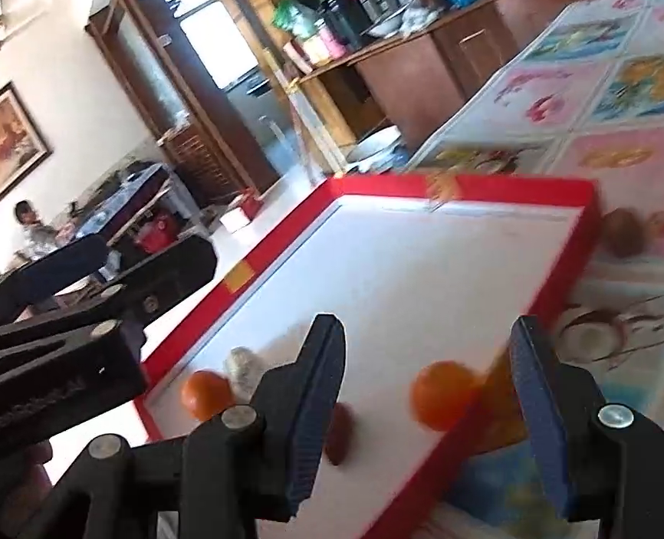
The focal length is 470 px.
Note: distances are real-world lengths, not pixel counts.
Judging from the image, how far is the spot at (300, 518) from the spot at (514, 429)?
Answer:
About 4.0 inches apart.
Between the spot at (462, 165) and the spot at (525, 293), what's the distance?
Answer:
The distance is about 6.9 inches.
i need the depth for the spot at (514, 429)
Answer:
The camera is 6.8 inches from the spot at (514, 429).
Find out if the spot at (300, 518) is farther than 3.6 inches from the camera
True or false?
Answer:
True.
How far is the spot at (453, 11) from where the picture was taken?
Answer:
Its depth is about 49.6 inches.
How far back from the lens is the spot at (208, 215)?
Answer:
Roughly 157.8 inches from the viewpoint.
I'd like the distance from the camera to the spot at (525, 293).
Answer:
It's 8.6 inches away.
